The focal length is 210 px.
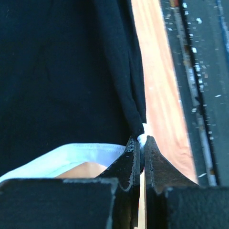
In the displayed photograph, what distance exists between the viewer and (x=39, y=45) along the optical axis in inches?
7.34

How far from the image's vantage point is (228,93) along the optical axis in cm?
27.5

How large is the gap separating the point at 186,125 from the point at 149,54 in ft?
0.332

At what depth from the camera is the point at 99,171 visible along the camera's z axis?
207mm

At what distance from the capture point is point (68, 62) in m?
0.187

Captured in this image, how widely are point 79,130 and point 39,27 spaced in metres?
0.093

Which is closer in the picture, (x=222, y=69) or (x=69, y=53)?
(x=69, y=53)

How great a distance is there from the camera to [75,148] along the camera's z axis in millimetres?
187

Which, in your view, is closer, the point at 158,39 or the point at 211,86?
the point at 158,39

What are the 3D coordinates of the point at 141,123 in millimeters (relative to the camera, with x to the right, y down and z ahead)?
(20, 7, 148)

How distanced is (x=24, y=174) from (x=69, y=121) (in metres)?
0.057

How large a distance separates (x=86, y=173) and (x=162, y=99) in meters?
0.117

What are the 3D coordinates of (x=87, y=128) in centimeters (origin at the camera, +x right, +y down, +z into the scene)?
(-2.2, 1.2, 18.5)

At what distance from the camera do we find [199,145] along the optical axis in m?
0.262

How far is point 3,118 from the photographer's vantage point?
0.184 metres

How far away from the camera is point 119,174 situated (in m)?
0.082

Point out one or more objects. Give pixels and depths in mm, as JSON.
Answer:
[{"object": "white waistband", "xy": [58, 158], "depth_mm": 188}]

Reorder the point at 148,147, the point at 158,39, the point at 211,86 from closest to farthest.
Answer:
the point at 148,147
the point at 158,39
the point at 211,86
